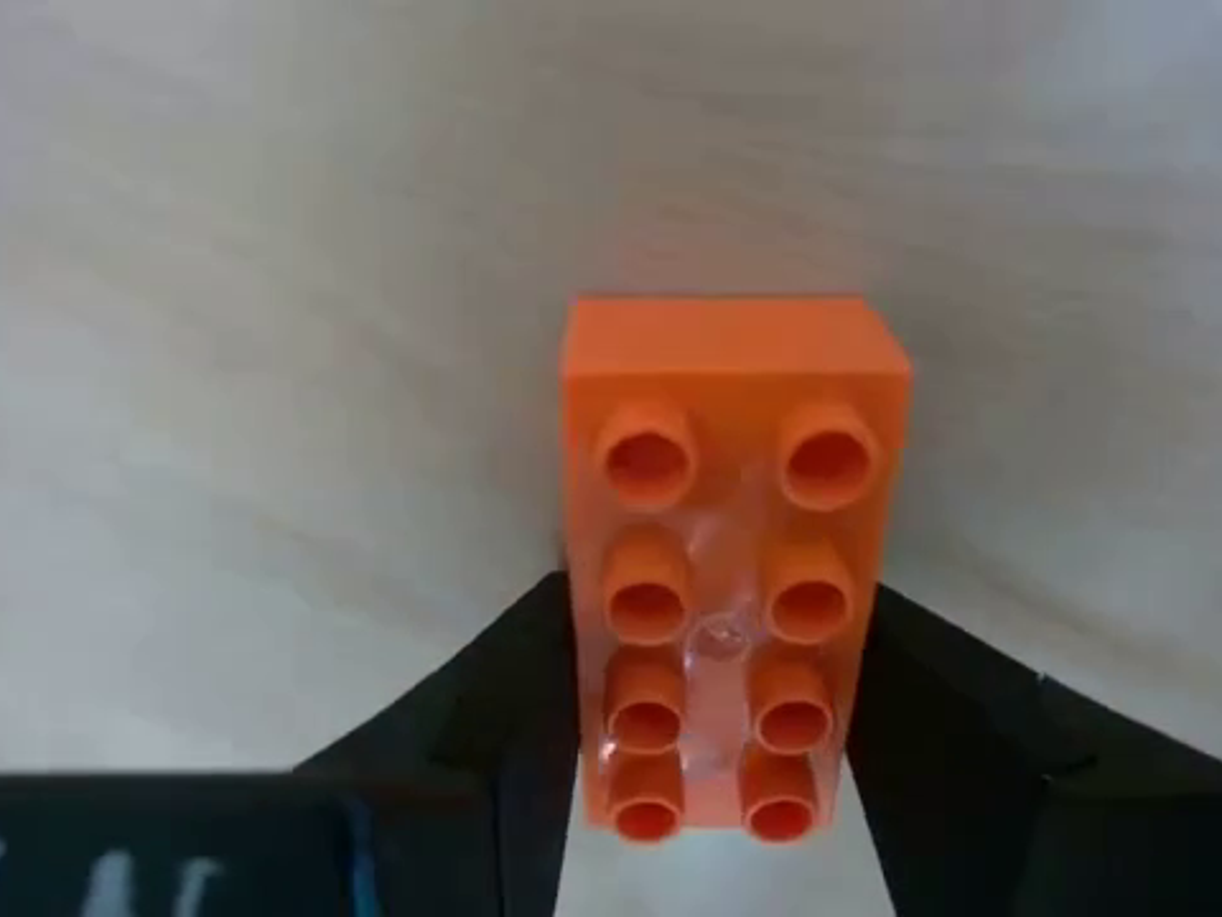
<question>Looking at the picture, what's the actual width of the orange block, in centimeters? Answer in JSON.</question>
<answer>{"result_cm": 3.0}</answer>
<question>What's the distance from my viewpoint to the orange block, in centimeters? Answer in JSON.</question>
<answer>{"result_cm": 8.1}</answer>
